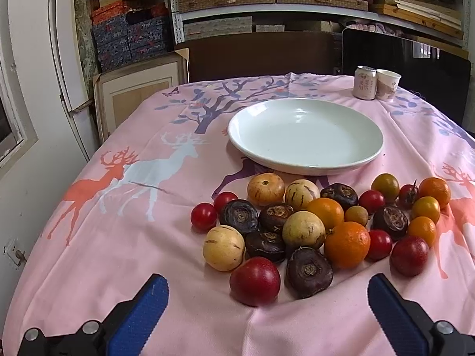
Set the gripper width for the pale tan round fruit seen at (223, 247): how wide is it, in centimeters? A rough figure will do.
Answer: around 4 cm
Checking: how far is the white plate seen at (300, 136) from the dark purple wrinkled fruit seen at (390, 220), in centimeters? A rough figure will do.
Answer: around 23 cm
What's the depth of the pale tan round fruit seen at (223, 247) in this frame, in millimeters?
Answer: around 203 mm
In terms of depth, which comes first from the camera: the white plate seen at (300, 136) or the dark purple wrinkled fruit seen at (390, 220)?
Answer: the dark purple wrinkled fruit
